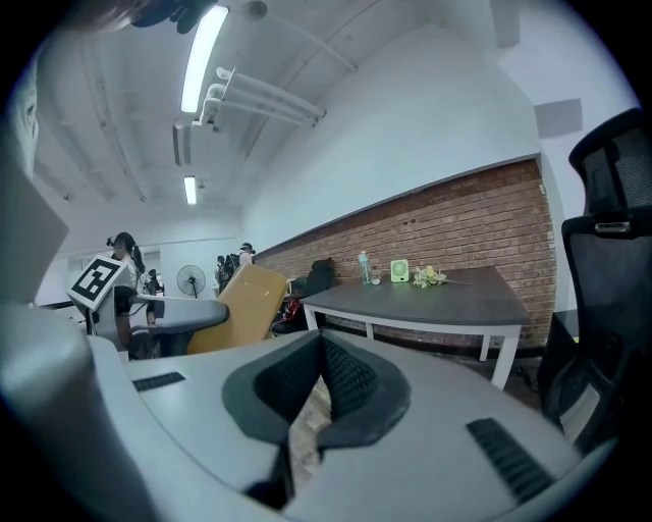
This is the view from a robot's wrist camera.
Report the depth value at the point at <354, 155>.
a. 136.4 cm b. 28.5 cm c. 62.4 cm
a
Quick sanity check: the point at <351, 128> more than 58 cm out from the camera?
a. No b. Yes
b
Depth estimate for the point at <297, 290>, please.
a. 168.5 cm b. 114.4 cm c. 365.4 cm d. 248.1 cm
d
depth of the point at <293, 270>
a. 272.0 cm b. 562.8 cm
a
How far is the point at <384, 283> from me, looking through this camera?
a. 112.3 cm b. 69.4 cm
a
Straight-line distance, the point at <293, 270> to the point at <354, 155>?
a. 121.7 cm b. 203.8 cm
b
